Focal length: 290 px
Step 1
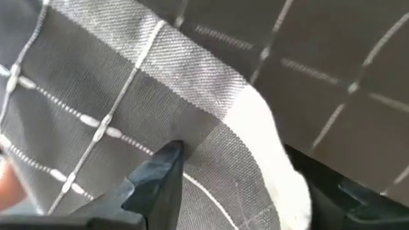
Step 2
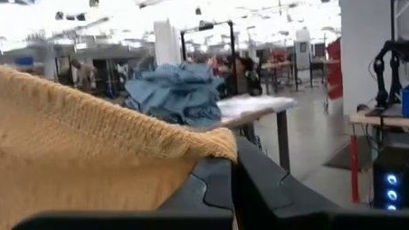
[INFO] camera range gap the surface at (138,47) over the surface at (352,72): 81.9 cm
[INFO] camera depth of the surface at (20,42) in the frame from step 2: 468.0 cm
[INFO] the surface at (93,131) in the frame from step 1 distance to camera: 11.3 cm
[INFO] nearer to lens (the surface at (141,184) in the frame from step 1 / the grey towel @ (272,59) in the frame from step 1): the surface at (141,184) in the frame from step 1
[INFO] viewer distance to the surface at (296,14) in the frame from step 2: 498.5 cm
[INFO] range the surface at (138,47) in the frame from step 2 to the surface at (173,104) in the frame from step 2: 397.8 cm
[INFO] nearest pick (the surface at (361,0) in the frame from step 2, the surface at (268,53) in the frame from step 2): the surface at (361,0) in the frame from step 2
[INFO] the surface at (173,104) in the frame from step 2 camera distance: 164.6 cm
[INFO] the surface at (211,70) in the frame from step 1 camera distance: 9.8 cm
